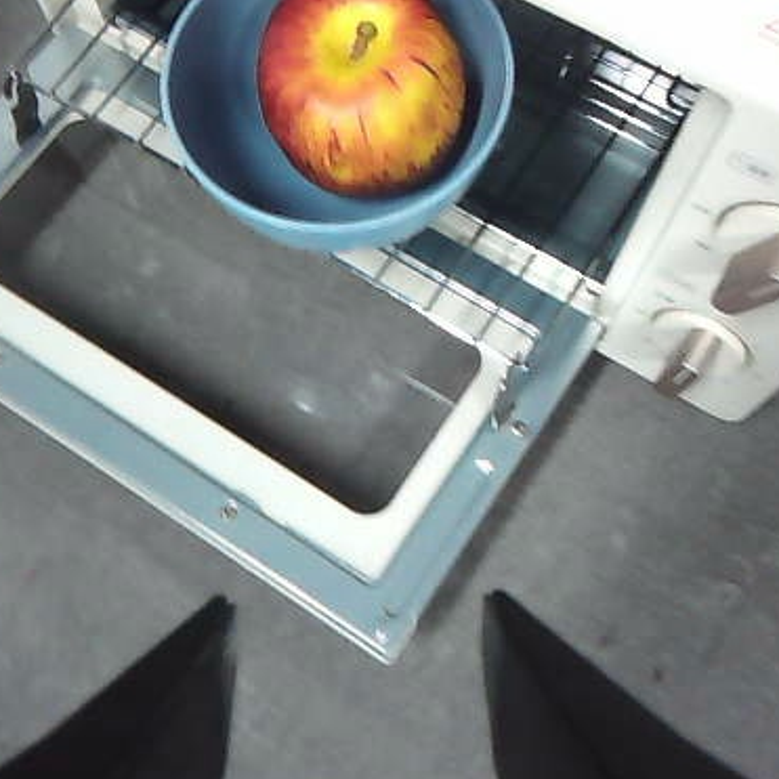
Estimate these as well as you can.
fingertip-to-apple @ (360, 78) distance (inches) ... 9
